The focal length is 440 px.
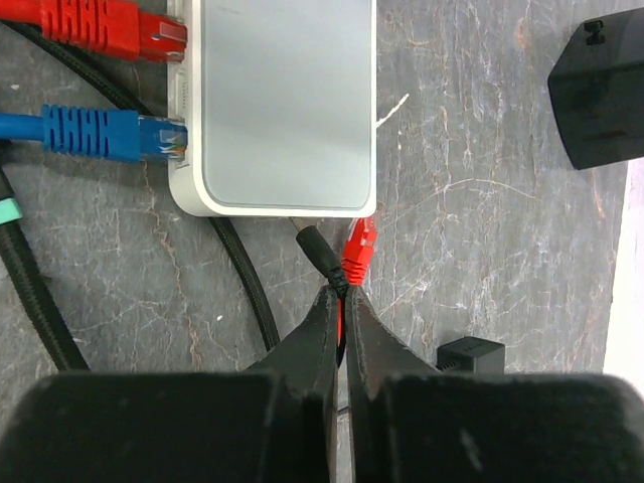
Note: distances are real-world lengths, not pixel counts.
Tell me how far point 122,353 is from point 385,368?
0.325 ft

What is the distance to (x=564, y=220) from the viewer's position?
0.35 metres

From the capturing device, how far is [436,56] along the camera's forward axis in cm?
23.5

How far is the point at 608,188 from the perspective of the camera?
0.42 m

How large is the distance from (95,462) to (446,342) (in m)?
0.24

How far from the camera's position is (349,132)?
156 millimetres

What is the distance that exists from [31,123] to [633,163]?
55.1cm

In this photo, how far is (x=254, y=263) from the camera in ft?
0.56

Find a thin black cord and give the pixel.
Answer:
(318, 253)

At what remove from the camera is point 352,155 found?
15.7 centimetres

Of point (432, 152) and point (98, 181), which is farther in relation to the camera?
point (432, 152)

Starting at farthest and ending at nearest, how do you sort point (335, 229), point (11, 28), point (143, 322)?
point (335, 229), point (143, 322), point (11, 28)

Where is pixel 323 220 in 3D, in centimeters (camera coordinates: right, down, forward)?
(0.1, -0.9, 19.1)

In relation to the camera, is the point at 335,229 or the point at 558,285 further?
the point at 558,285

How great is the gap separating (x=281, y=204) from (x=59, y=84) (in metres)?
0.07

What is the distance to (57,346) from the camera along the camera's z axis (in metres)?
0.12

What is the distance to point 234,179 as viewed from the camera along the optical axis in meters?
0.13

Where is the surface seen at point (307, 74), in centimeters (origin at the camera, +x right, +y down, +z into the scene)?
(-0.5, -5.5, 14.5)
